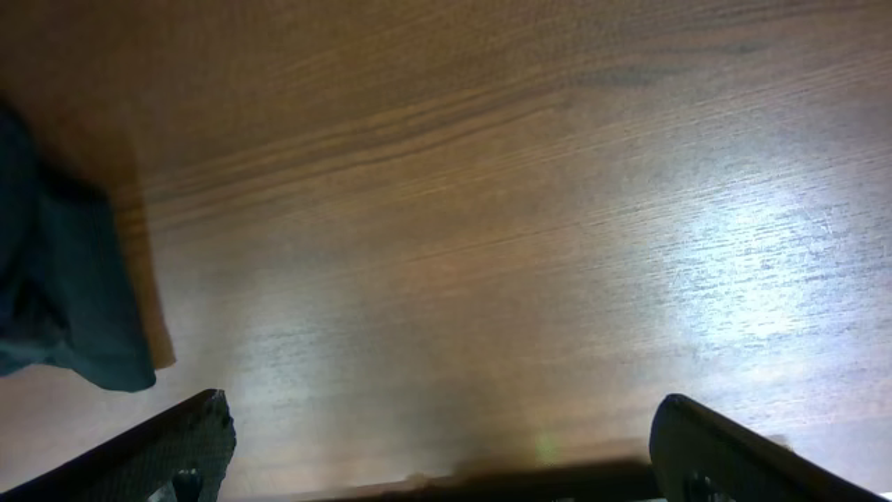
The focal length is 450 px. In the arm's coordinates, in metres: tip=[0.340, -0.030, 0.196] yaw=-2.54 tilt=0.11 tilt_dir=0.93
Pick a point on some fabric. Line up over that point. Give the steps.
Fabric: pixel (70, 313)
Where the gripper would land: (479, 157)
Error right in the image ≈ -0.313 m
Error up in the image ≈ -0.129 m
Image right, in the arm's axes = (cos(yaw), sin(yaw)) = (cos(-2.54), sin(-2.54)) = (-0.824, -0.566)
Image up, in the arm's axes = (-sin(yaw), cos(yaw)) = (0.566, -0.824)
Move = error right × image right + error up × image up = -0.313 × (-0.824, -0.566) + (-0.129) × (0.566, -0.824) = (0.185, 0.283) m
Goal = tip + move = (0.340, -0.030) + (0.185, 0.283) = (0.525, 0.253) m
Length of the move = √(0.185² + 0.283²) = 0.338 m
Lined up before the move (within 0.02 m)? 0.338 ≥ 0.02, so no
